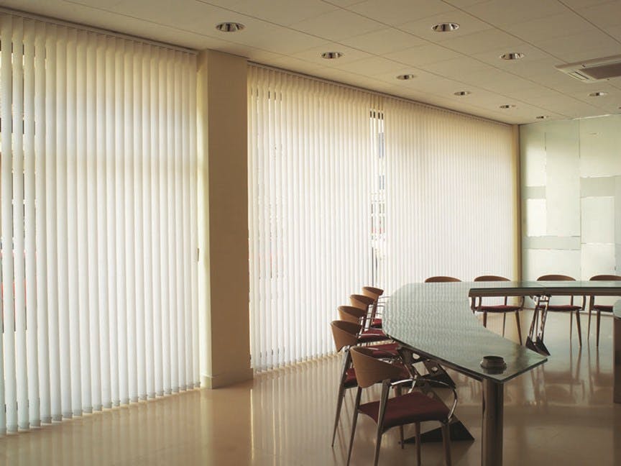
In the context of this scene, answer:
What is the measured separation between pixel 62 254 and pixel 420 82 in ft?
15.1

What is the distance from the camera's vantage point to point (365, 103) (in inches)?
315

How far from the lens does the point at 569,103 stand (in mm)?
9055

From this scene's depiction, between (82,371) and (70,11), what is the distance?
9.51 ft

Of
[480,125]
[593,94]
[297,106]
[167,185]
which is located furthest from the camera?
[480,125]

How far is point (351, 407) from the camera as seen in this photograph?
528 centimetres

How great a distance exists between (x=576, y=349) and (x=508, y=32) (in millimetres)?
4005

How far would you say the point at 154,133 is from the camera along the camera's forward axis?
576 cm

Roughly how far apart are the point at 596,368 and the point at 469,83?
3.57m

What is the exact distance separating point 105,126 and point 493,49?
370cm

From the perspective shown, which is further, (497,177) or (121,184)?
(497,177)

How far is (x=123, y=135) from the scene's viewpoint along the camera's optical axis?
552 cm

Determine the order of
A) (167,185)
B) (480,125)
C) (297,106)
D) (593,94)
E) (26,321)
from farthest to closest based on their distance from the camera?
(480,125) → (593,94) → (297,106) → (167,185) → (26,321)

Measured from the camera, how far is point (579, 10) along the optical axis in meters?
4.97

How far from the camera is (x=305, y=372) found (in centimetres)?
658

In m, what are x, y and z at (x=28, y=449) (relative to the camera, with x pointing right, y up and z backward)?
(-2.01, -1.54, -4.44)

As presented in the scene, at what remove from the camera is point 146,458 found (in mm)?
4215

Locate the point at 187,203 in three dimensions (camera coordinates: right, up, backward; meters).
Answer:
(-1.18, 0.28, -6.00)

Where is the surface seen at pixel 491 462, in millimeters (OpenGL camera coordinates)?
(921, -1161, -3166)

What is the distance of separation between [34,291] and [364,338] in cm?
286

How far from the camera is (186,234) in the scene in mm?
6000

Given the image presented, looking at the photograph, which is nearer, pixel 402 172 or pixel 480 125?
pixel 402 172

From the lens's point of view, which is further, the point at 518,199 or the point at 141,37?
the point at 518,199
